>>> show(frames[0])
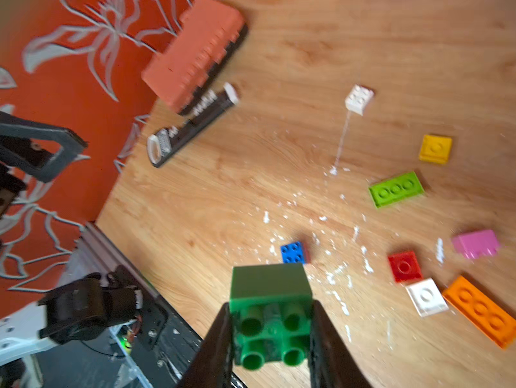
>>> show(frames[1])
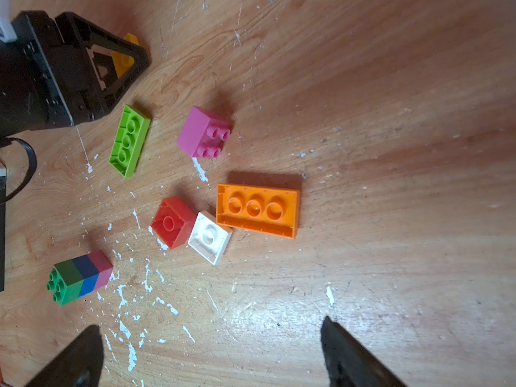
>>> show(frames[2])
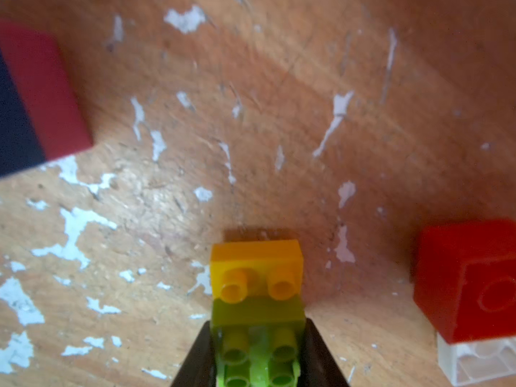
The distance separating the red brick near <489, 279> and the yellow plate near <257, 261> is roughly 73 mm.
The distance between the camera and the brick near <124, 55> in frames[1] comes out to 220 mm.
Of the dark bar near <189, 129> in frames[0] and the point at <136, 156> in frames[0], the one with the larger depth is the point at <136, 156> in frames[0].
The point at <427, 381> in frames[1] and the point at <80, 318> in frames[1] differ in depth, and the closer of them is the point at <427, 381> in frames[1].
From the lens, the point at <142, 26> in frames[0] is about 607 mm away.
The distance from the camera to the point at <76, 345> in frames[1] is 70 mm.
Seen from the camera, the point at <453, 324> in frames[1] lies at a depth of 164 mm.
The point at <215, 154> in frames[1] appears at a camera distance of 207 mm.
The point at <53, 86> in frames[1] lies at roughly 156 mm from the camera.
